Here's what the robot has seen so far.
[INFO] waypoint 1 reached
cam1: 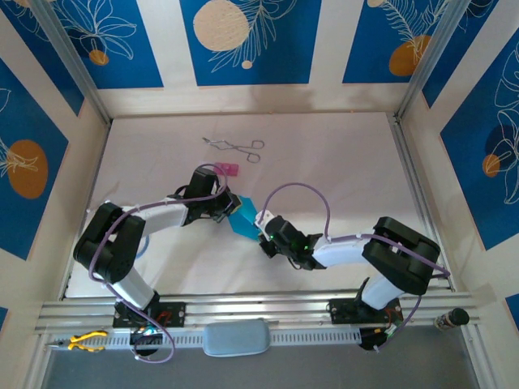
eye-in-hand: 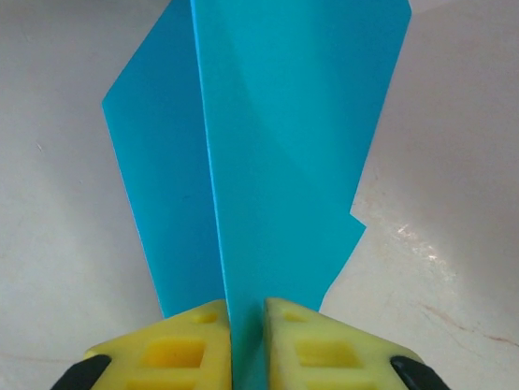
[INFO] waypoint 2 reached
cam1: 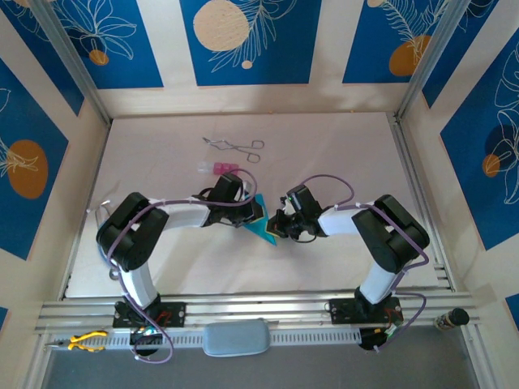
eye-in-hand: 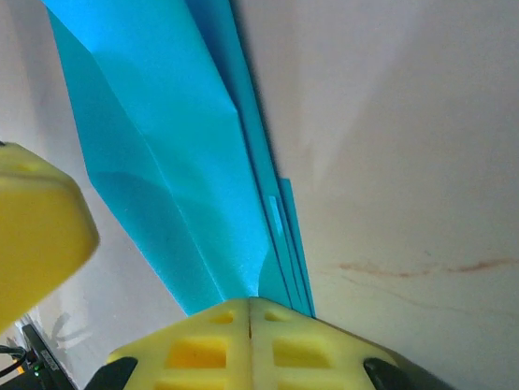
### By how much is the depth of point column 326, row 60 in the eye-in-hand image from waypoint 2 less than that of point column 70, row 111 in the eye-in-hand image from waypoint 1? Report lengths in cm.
7.2cm.

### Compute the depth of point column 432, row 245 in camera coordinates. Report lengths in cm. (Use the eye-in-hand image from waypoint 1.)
12.8cm.

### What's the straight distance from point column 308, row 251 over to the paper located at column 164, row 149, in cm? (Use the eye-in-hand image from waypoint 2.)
4.8cm.

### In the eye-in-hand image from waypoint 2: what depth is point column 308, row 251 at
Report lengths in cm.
7.6cm.

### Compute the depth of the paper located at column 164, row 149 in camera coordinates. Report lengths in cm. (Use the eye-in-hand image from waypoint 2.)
9.7cm.

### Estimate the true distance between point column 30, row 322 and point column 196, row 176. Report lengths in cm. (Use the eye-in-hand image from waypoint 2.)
48.5cm.

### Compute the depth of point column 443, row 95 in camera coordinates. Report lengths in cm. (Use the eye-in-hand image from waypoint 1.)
14.9cm.

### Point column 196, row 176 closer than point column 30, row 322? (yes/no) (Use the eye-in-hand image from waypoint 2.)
Yes.

